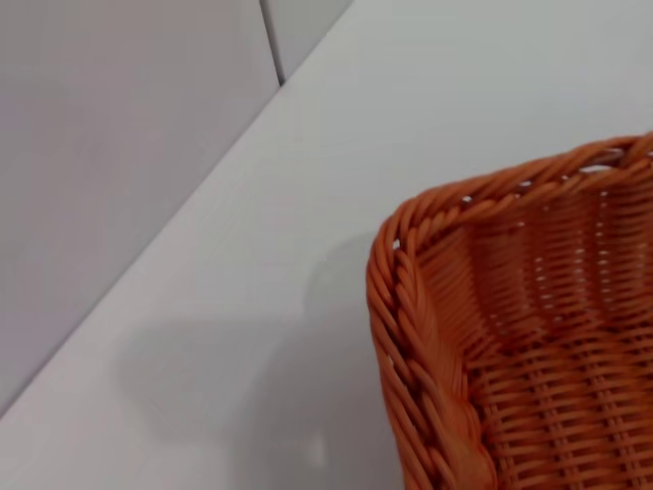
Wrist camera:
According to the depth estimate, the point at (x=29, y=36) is 21.0cm from the camera.
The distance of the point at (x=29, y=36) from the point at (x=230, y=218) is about 14.1cm.
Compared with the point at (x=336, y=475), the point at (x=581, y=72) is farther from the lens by 7.9cm.
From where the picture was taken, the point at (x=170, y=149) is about 30.5cm away.
